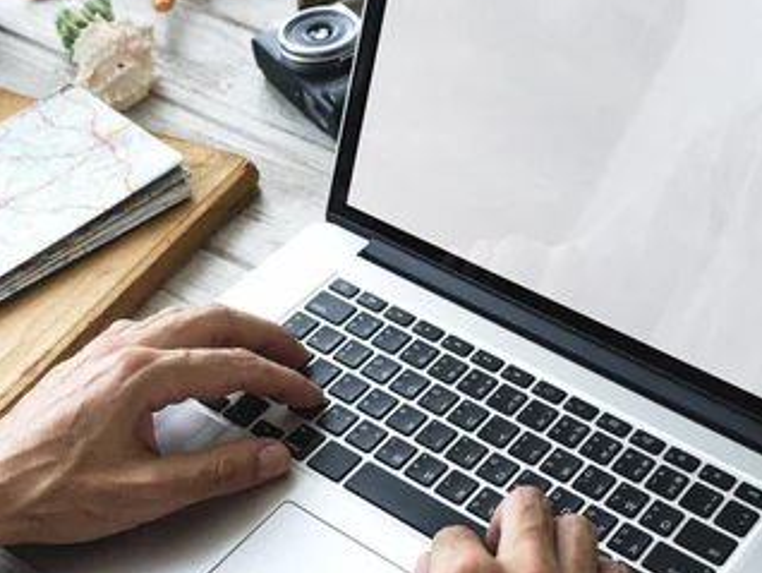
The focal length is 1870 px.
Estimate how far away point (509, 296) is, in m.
0.93
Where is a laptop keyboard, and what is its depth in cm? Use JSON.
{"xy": [502, 442], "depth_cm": 88.2}
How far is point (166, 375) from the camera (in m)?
0.87
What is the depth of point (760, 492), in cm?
86.1
